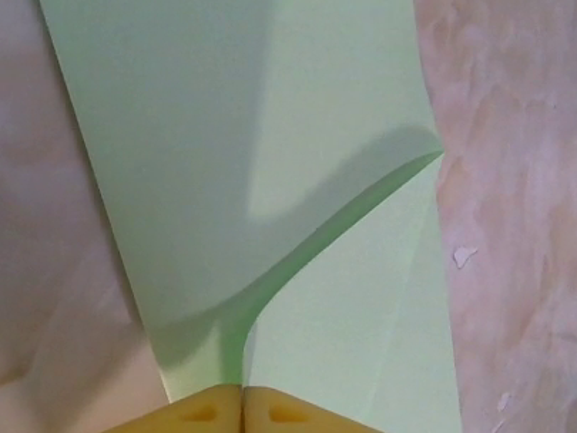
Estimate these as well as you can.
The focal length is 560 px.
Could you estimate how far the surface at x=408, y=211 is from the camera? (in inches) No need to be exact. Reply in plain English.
From where the picture was taken, the surface at x=408, y=211 is about 6 inches away.
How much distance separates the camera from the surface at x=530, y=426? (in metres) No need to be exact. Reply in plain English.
The depth of the surface at x=530, y=426 is 0.24 metres.
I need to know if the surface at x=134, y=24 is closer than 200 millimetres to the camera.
yes
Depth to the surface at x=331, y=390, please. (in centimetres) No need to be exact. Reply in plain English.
The depth of the surface at x=331, y=390 is 13 centimetres.
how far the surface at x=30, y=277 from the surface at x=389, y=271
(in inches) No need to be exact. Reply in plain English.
The distance separating the surface at x=30, y=277 and the surface at x=389, y=271 is roughly 4 inches.
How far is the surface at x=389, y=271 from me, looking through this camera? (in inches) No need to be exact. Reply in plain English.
Measured from the camera, the surface at x=389, y=271 is 6 inches away.
